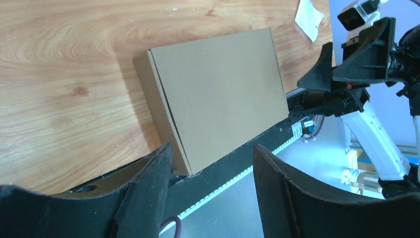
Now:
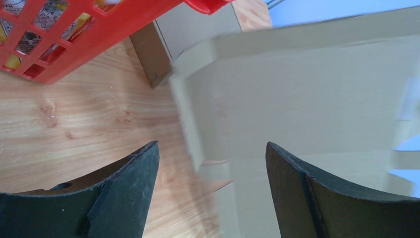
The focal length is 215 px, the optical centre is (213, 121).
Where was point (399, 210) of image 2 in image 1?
on the gripper
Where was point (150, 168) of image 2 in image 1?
on the gripper
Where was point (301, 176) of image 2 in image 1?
on the gripper
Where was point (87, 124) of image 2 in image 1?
out of view
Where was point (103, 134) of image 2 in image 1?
out of view
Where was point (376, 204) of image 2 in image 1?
on the gripper
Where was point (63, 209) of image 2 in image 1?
on the gripper
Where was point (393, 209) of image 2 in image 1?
on the gripper
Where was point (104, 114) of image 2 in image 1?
out of view
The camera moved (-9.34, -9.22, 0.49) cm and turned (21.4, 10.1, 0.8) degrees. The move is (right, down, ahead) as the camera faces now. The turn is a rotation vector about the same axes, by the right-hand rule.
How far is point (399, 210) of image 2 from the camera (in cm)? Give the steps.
Match in image 1: it moves with the camera, so can't triangulate
Depth ≈ 4.4 cm
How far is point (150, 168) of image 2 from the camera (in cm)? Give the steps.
Match in image 1: it moves with the camera, so can't triangulate
Depth ≈ 12.7 cm
